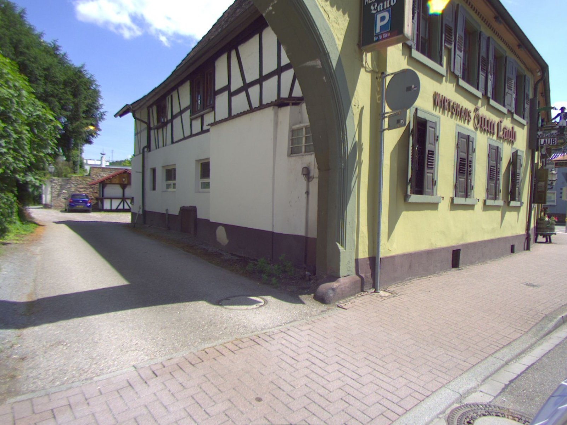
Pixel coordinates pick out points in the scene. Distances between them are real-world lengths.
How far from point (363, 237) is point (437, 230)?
2.41m

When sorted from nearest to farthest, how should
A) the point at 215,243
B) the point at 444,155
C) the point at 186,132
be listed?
the point at 444,155 < the point at 215,243 < the point at 186,132

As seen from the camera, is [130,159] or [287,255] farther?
[130,159]

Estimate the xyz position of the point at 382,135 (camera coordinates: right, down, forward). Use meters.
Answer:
(1.52, -1.13, 5.34)

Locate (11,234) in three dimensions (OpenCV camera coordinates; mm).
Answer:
(-7373, 583, 9685)

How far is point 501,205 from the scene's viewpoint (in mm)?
9624

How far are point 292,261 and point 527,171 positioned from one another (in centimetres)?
912

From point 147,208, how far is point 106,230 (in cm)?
292

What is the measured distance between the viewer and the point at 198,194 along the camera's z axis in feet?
36.1

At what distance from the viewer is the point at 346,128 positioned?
201 inches

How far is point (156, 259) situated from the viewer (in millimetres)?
7434

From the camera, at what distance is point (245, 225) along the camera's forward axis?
26.2 feet

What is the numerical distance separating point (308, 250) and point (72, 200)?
90.1ft

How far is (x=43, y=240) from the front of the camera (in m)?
9.78

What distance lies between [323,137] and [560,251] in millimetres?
10109

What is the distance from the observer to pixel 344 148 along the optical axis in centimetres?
511

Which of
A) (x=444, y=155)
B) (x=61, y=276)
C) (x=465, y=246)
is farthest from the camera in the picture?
(x=465, y=246)

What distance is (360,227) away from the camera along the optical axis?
212 inches

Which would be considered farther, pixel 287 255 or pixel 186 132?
pixel 186 132

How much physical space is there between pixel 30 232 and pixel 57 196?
929 inches

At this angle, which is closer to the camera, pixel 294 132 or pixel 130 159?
pixel 294 132

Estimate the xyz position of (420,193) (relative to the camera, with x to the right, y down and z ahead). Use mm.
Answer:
(2578, -353, 6571)

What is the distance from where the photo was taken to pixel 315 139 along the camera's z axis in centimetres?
541
